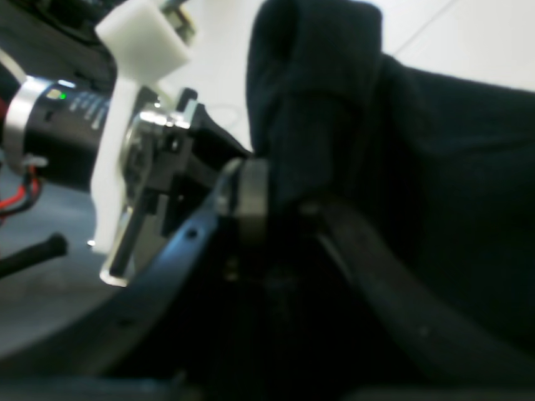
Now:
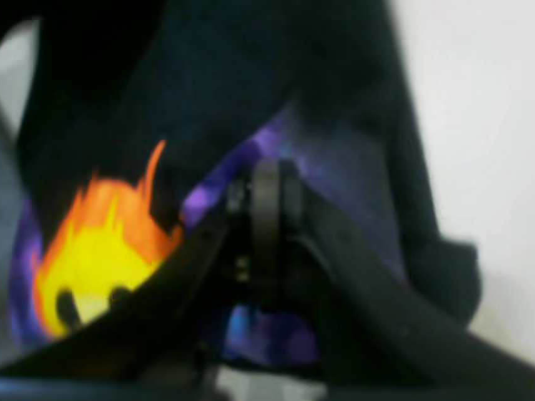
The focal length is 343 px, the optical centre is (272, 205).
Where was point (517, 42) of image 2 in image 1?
out of view
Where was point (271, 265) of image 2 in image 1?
on the gripper
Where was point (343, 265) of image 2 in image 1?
on the gripper
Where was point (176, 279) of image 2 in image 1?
on the gripper
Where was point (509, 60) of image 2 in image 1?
out of view
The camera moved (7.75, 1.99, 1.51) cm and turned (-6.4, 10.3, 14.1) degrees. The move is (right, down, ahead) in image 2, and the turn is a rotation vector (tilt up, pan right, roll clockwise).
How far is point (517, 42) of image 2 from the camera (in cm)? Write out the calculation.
Same point in image 1: out of view, so can't triangulate
Depth by eye ≈ 11.9 cm
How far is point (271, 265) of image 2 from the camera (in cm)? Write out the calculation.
Same point in image 1: it moves with the camera, so can't triangulate
Depth by eye ≈ 9.3 cm
